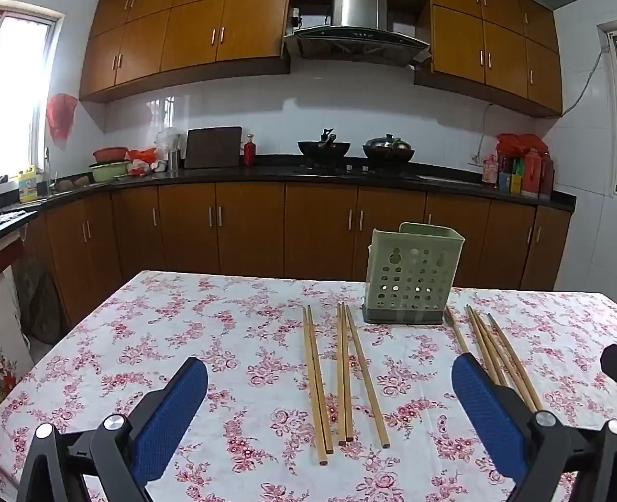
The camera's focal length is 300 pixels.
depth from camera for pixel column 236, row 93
1.885 meters
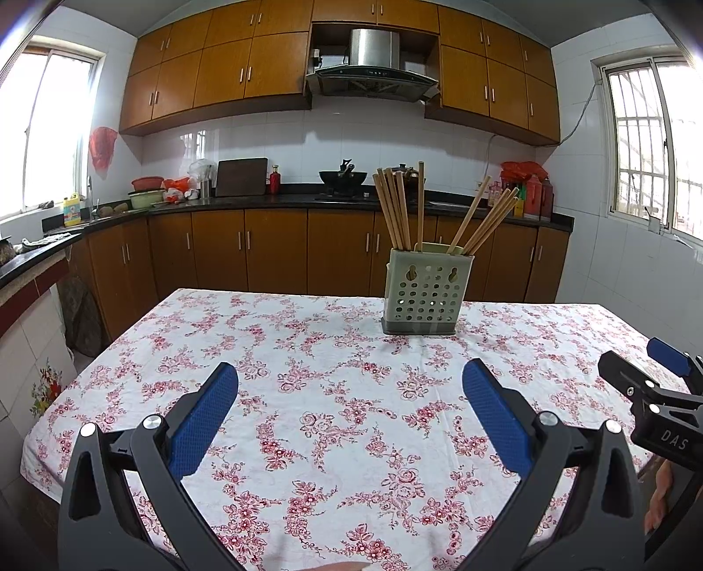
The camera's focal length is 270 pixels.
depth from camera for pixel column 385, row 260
1.596 meters
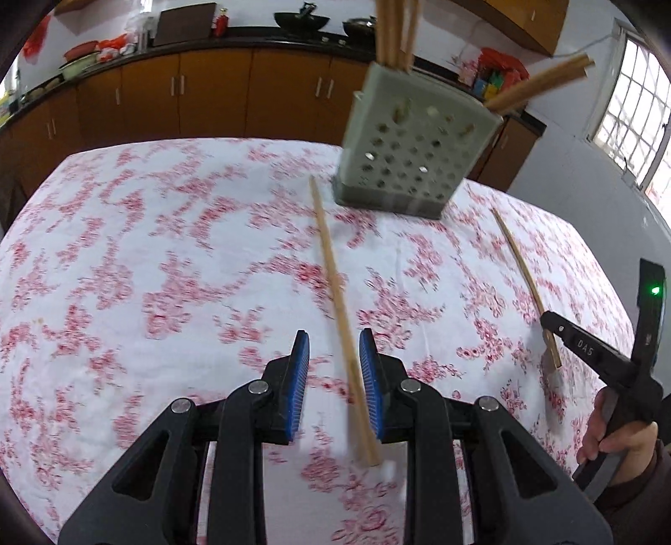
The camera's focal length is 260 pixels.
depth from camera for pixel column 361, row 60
0.944 meters
